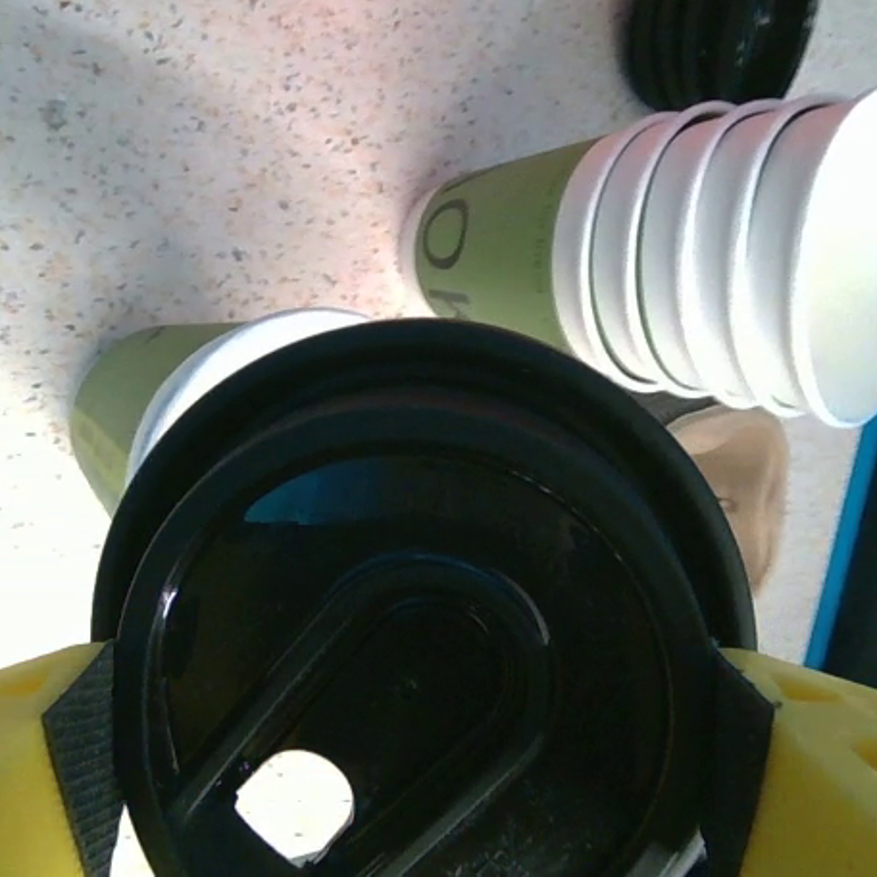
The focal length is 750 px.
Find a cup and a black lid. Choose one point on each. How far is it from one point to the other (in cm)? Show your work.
Cup: at (125, 391), depth ≈ 19.2 cm
Black lid: at (422, 539), depth ≈ 8.6 cm
Difference across the image ≈ 7.5 cm
Depth difference = 19.2 - 8.6 = 10.6 cm
Total distance = sqrt(difference across the image^2 + depth difference^2) = sqrt(7.5^2 + 10.6^2) = 13.0 cm
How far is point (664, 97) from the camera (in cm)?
36.5
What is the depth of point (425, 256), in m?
0.29
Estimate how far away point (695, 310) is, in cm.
19.8
